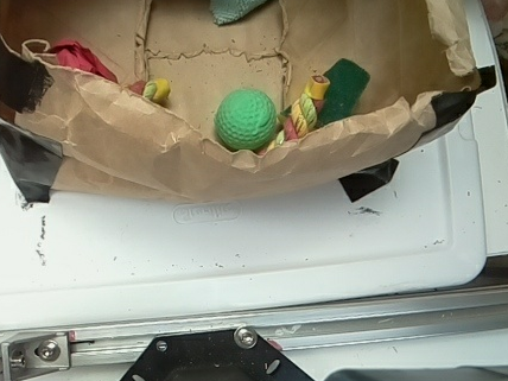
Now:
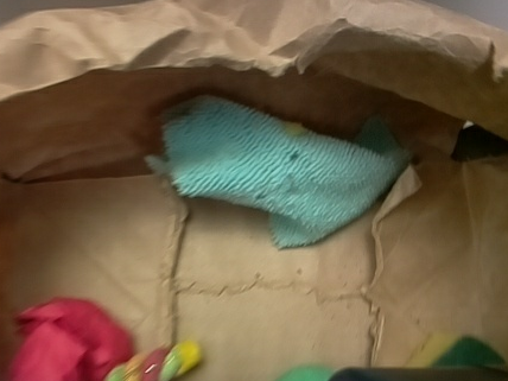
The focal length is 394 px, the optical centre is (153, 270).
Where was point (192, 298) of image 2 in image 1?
[160, 62]
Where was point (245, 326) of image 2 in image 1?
[196, 79]
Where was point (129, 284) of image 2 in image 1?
[116, 53]
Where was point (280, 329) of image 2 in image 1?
[220, 79]
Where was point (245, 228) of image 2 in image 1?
[195, 14]
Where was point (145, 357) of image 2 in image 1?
[131, 84]
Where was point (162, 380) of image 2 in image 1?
[143, 101]
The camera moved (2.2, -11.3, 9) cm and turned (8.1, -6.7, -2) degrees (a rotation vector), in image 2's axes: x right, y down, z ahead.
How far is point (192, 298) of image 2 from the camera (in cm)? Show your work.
In image 1: (160, 62)
Lens distortion: small
Corrected for the turn = (160, 62) rotated by (-8.1, 6.7, 2) degrees = (211, 128)
Parallax in y = 128 - 298 = -170 px
Pixels from centre = 128 - 270 = -142 px
Depth = (focal length * move down - pixels from centre * move ahead) / parallax = (394 * (-11.3) - (-142) * 9) / (-170) = (-4452.2 - (-1278)) / (-170) = -3174.2 / (-170) = 18.7 cm
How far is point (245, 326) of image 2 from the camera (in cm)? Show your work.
In image 1: (196, 79)
Lens distortion: small
Corrected for the turn = (196, 79) rotated by (-8.1, 6.7, 2) degrees = (245, 143)
Parallax in y = 143 - 326 = -183 px
Pixels from centre = 143 - 270 = -127 px
Depth = (focal length * move down - pixels from centre * move ahead) / parallax = (394 * (-11.3) - (-127) * 9) / (-183) = (-4452.2 - (-1143)) / (-183) = -3309.2 / (-183) = 18.1 cm
